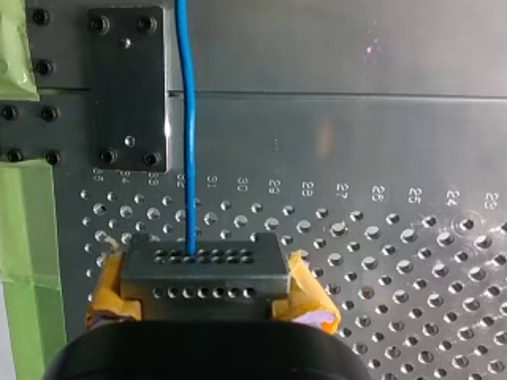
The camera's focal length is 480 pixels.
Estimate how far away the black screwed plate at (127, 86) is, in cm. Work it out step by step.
Physical size ~ 5.0 cm
Edges: (91, 91), (166, 89)
Apparent size = sqrt((166 - 91)**2 + (91 - 89)**2) = 75 px
Depth = focal length * physical size / apparent size = 480 * 5.0 / 75 = 32.0 cm
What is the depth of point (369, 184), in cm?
28.2
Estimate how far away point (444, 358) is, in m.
0.301
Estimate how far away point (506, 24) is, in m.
0.242
